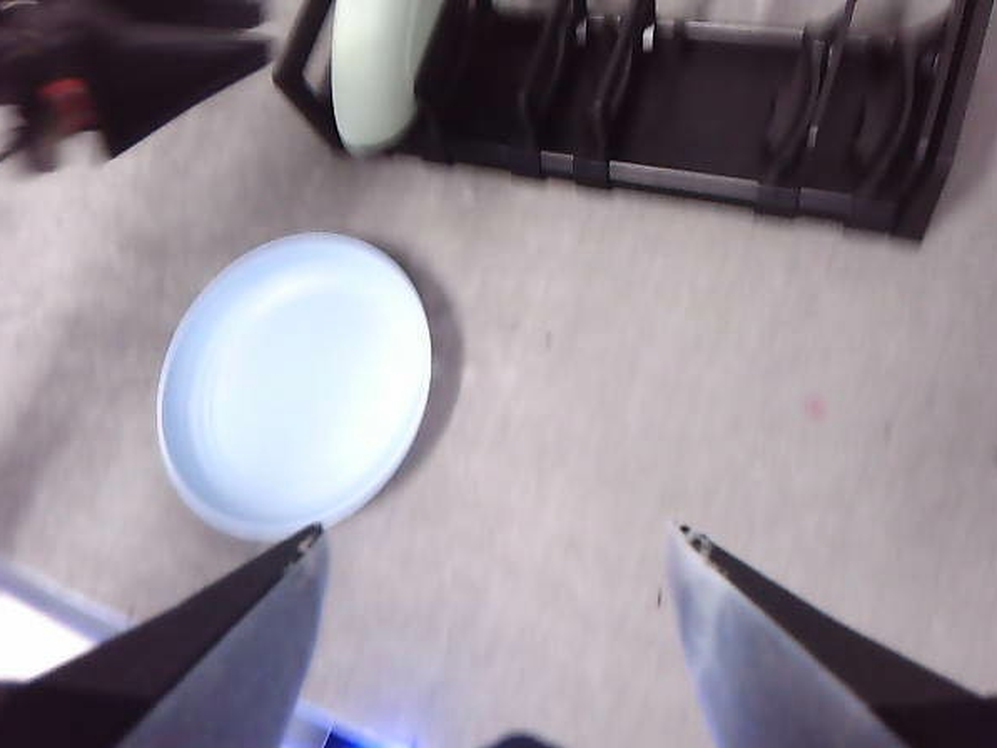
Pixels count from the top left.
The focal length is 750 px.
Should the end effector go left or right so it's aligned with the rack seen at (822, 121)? right
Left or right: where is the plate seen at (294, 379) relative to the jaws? left
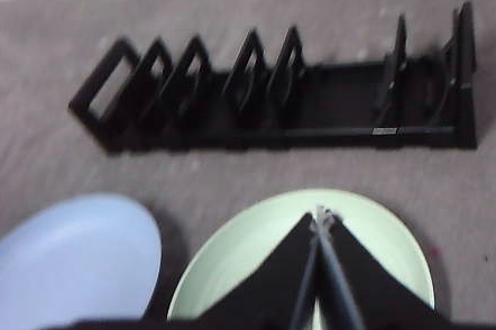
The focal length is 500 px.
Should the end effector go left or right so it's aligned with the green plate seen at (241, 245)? left
